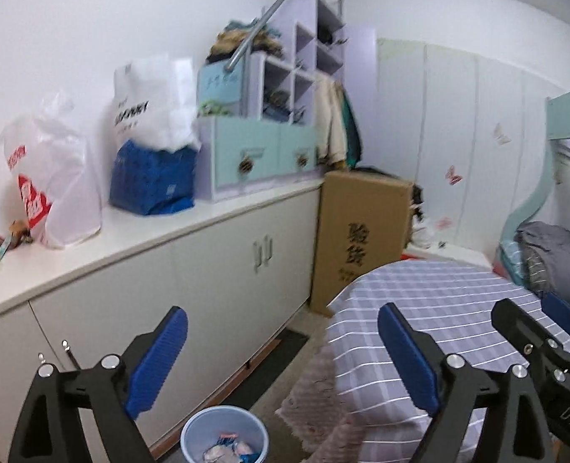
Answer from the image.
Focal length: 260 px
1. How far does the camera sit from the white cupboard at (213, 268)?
74.0 centimeters.
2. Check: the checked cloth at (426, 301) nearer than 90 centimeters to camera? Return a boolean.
True
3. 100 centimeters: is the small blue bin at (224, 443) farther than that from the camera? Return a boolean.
False
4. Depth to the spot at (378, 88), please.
160.1 centimeters.
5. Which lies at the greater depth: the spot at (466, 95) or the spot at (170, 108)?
The spot at (466, 95).
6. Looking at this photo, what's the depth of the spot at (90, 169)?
48.2 centimeters.
